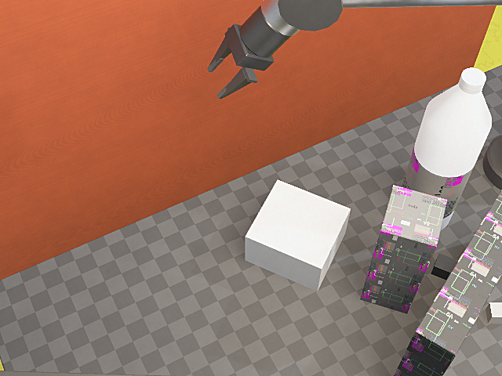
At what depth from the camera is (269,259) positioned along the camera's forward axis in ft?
3.514

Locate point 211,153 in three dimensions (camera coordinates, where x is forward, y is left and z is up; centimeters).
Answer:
(165.1, 9.0, 7.7)

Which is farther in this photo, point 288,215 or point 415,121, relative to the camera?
point 415,121

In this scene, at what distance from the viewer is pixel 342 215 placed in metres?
1.069

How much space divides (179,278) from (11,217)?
54.6cm

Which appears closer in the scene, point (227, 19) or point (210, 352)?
point (210, 352)

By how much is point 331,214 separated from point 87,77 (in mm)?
517

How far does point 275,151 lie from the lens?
5.830 feet

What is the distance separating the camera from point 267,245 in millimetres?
1041

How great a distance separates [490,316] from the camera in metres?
1.042

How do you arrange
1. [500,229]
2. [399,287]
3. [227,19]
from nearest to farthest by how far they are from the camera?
[500,229], [399,287], [227,19]

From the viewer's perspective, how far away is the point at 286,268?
1.067 meters

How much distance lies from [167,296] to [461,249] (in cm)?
45.6

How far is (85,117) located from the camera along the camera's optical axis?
4.464 ft

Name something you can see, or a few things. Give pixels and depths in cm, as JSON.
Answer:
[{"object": "box", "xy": [296, 234], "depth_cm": 105.1}]

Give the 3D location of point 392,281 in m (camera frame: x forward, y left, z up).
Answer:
(1.000, -0.195, -0.129)

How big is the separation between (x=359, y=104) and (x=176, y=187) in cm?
49.9

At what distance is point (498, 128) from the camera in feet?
4.124
